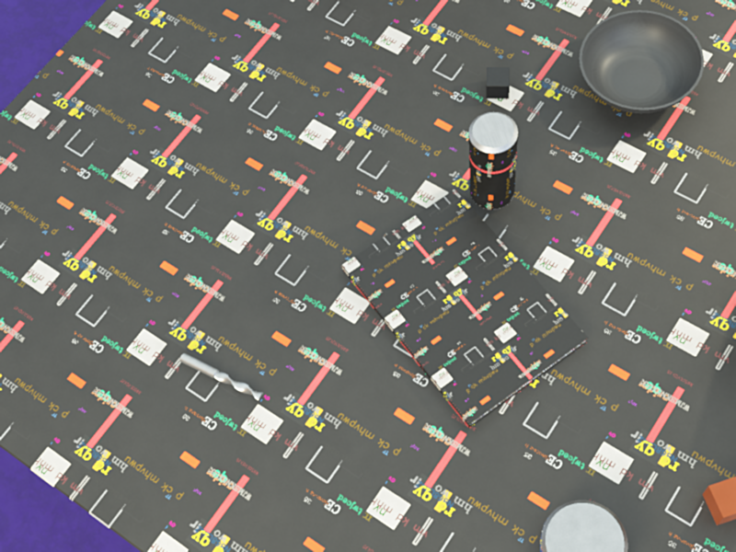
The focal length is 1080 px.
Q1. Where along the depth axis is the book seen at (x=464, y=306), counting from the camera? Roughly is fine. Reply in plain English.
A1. The book seen at (x=464, y=306) has a depth from the camera of 1.2 m.

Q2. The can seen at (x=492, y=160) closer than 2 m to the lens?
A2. Yes

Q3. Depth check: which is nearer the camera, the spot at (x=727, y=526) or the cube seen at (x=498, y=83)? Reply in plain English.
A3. Comparing how far the spot at (x=727, y=526) and the cube seen at (x=498, y=83) are from the camera, the nearer is the spot at (x=727, y=526).

